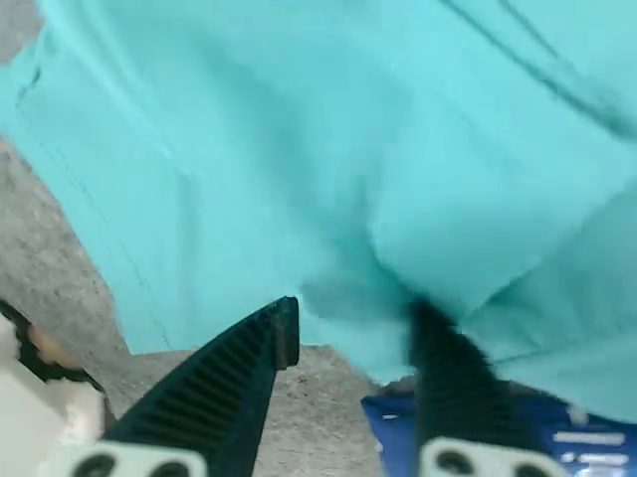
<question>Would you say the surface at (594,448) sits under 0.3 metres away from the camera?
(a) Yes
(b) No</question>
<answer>a</answer>
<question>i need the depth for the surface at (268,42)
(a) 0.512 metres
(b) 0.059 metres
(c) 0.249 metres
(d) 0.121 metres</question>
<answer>d</answer>
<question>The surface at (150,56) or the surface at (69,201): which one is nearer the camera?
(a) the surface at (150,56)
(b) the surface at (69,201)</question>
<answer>a</answer>
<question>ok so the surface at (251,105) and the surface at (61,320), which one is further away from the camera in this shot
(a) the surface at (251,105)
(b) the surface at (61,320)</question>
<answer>b</answer>
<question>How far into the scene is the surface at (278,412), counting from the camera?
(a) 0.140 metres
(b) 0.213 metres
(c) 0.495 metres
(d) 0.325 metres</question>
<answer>b</answer>
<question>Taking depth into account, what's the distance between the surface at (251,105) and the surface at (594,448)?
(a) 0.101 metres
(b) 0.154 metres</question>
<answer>b</answer>
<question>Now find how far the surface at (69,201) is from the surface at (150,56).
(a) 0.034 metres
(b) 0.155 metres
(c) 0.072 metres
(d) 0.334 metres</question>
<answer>c</answer>
